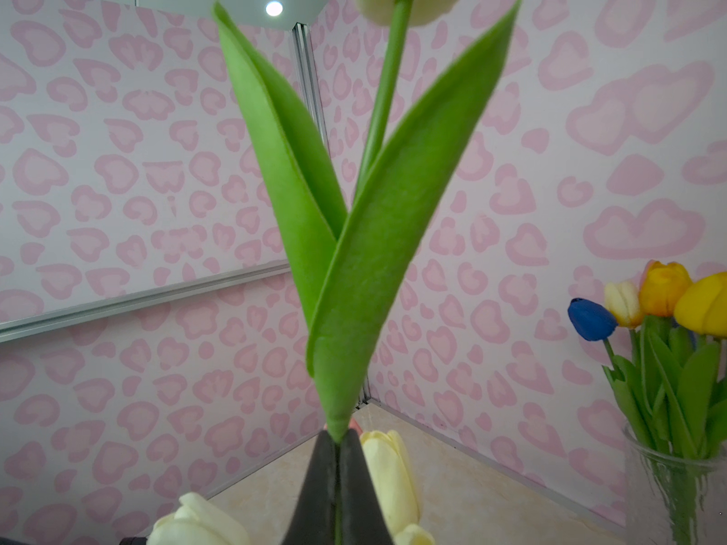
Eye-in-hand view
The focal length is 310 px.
How far does the surface at x=353, y=225 lie from the point of view of this shot (mm)? Answer in a sentence.
Measured from the camera, the surface at x=353, y=225 is 73 millimeters away.
How far is the surface at x=10, y=355 from me, looking through this camera (mm)? Tell me briefly.
The surface at x=10, y=355 sits 463 millimeters from the camera.
Could you work out the distance between the surface at x=422, y=315 and the surface at x=353, y=225 (mm)? Answer in a sentence.
The distance separating the surface at x=422, y=315 and the surface at x=353, y=225 is roughly 623 millimeters.
Work out how far the surface at x=5, y=512 is from the surface at x=10, y=355. Use mm. Answer in a sentence.
The direct distance between the surface at x=5, y=512 and the surface at x=10, y=355 works out to 247 millimeters.
